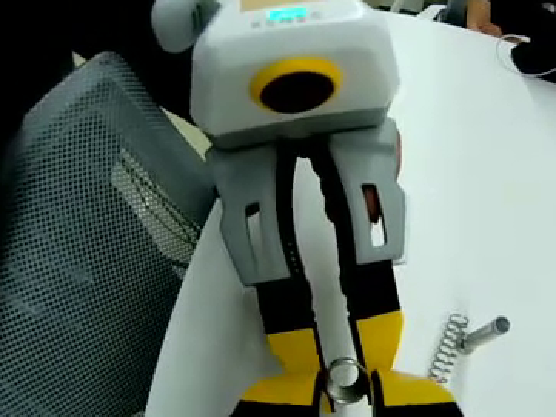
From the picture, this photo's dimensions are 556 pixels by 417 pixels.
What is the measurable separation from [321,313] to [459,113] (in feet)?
0.958

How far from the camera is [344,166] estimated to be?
0.134 meters

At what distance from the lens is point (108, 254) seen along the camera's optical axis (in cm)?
22.5

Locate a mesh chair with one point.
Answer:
[83,302]

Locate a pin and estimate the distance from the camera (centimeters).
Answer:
[482,331], 16.1 centimeters

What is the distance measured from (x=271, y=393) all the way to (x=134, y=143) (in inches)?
8.72

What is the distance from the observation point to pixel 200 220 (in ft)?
1.013

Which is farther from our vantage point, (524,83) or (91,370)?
(524,83)

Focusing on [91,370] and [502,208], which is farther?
[502,208]

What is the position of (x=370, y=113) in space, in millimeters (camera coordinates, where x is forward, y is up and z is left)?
(119, 38, -35)

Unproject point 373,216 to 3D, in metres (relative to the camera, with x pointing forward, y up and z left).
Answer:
(0.133, -0.003, -0.040)

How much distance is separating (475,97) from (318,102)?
36.9 centimetres

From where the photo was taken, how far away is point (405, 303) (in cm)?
21.9

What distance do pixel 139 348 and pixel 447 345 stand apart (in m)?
0.242

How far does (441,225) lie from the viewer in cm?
25.4

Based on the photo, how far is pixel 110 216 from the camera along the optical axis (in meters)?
0.228

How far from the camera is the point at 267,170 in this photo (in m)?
0.138

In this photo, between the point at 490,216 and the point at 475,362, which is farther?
the point at 490,216

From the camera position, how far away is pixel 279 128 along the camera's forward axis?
0.125 meters
